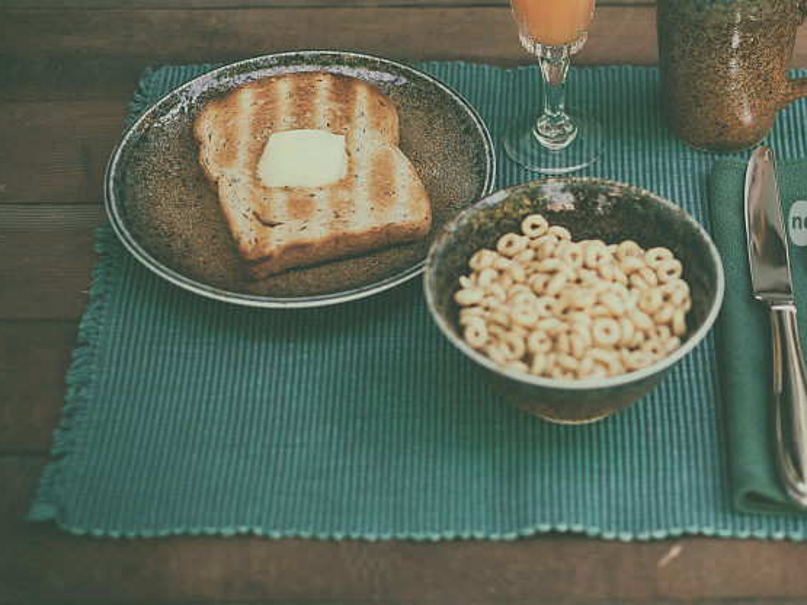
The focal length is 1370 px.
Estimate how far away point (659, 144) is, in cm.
82.0
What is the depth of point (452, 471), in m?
0.670
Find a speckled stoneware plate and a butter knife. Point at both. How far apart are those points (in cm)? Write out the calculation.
Speckled stoneware plate: at (195, 214), depth: about 75.4 cm
Butter knife: at (784, 329), depth: about 69.8 cm
Offset across the image: about 32.0 cm
Depth offset = 75.4 - 69.8 = 5.6 cm
Distance = sqrt(offset across the image^2 + depth offset^2) = sqrt(32.0^2 + 5.6^2) = 32.5 cm
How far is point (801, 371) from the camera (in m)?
0.677
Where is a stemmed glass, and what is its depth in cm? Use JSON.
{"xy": [553, 12], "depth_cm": 76.5}
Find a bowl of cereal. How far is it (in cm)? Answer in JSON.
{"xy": [573, 291], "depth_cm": 66.0}
